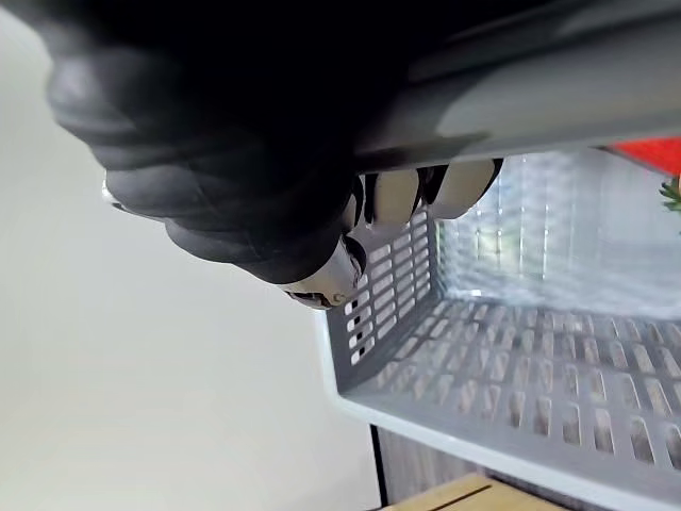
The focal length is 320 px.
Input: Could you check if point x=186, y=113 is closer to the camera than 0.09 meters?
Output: Yes
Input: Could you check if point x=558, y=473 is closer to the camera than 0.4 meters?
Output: Yes
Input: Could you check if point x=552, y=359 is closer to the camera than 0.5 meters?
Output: Yes
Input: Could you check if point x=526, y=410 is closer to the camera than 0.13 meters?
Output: No
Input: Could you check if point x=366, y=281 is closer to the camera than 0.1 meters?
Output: No
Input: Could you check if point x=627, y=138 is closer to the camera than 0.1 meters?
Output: Yes
